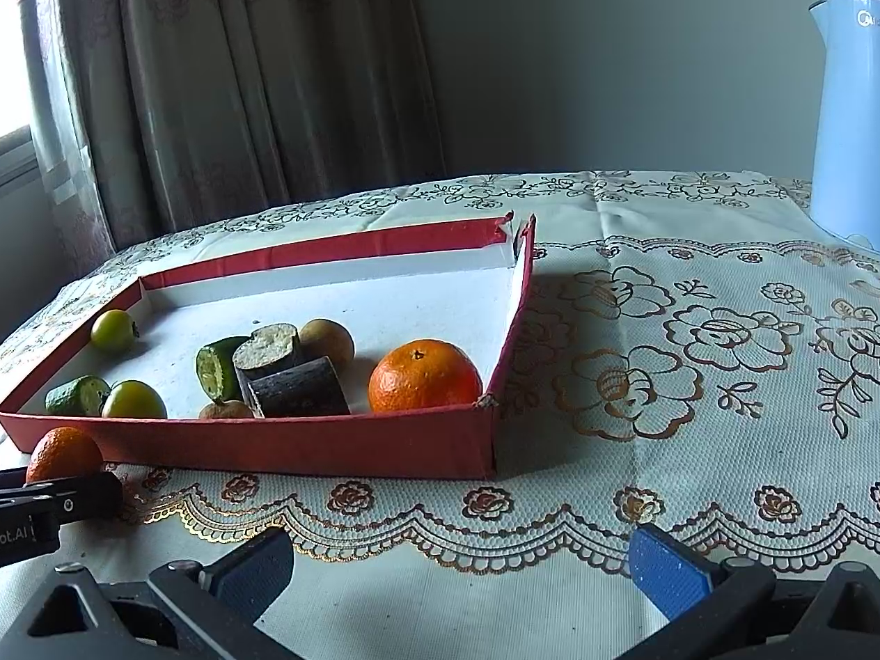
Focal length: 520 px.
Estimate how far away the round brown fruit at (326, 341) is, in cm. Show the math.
True size: about 3.0 cm
Endpoints: (299, 331), (354, 353)
Apparent size = sqrt((354 - 299)^2 + (353 - 331)^2) = 59 px
Depth = focal length * true size / apparent size = 520 * 3.0 / 59 = 26.4 cm
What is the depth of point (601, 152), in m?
0.996
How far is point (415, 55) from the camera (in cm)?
106.7
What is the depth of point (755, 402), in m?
0.198
